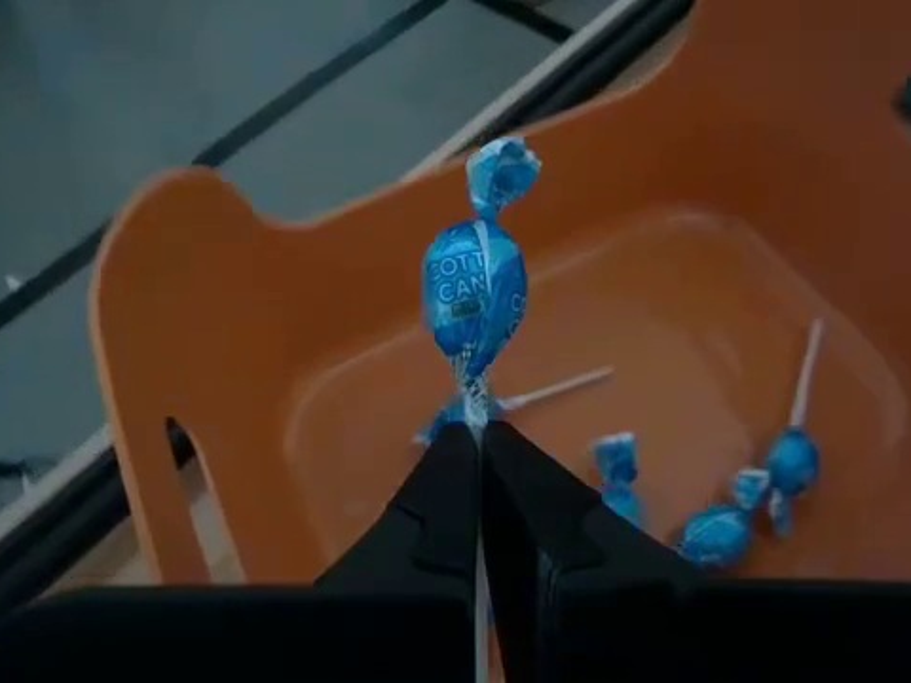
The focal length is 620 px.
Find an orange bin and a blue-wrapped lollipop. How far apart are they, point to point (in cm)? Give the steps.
Orange bin: pixel (743, 209), depth ~ 27.4 cm
Blue-wrapped lollipop: pixel (473, 272), depth ~ 10.3 cm
Difference in the image plane ~ 14.8 cm
Depth difference = 27.4 - 10.3 = 17.1 cm
Total distance = sqrt(difference in the image plane**2 + depth difference**2) = sqrt(14.8**2 + 17.1**2) = 22.6 cm
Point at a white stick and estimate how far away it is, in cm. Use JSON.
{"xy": [815, 329], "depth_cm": 25.9}
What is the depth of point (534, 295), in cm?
28.4
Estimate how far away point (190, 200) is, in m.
0.188
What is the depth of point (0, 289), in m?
1.350
